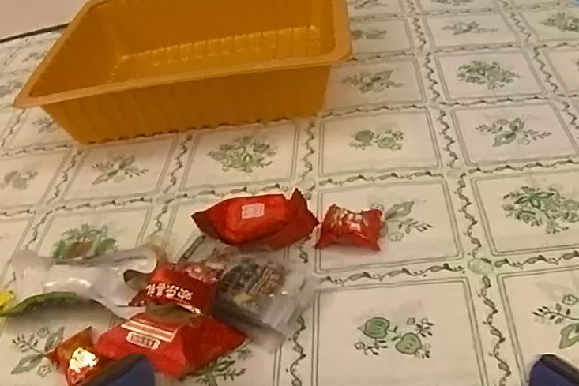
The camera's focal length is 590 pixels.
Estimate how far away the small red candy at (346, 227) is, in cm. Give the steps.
Real size ≈ 3.8 cm
Opposite edges: (319, 226), (384, 229)
Size in pixels = √((384 - 319)² + (229 - 226)²) = 65 px
Depth = focal length × real size / size in pixels = 590 × 3.8 / 65 = 34.5 cm
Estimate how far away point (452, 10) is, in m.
0.590
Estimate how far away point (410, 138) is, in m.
0.430
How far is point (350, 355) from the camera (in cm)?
29.3
